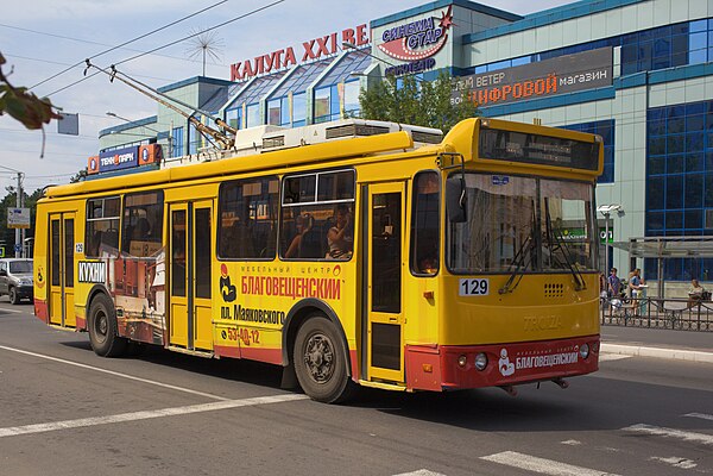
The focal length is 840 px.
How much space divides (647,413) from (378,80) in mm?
40636

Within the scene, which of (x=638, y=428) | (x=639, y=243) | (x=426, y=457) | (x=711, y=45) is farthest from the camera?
(x=711, y=45)

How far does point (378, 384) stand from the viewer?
28.6ft

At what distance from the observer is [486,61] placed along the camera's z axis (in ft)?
146

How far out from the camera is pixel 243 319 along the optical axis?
10734mm

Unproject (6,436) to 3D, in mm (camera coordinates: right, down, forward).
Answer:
(-3257, 1842, 7809)

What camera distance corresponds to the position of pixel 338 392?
30.5 feet

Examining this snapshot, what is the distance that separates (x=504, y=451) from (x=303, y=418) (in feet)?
7.47

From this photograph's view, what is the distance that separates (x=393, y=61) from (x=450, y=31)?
14.3 feet

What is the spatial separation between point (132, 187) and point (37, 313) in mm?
4328

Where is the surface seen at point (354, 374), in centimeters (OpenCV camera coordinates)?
(-2, 146, 899)

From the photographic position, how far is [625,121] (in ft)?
128

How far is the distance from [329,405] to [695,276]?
31.5m

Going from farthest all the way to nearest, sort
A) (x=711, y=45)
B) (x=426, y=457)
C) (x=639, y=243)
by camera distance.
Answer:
(x=711, y=45)
(x=639, y=243)
(x=426, y=457)

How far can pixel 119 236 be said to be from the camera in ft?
44.4

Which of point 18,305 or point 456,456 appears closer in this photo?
point 456,456

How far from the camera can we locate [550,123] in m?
41.8

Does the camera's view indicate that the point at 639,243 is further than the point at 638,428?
Yes

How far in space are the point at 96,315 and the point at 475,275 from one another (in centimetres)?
818

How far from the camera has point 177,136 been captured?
6669 cm

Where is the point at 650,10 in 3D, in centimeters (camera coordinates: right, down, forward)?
(1344, -1040, 3834)

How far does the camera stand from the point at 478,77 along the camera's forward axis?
146 feet

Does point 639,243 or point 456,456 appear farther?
point 639,243
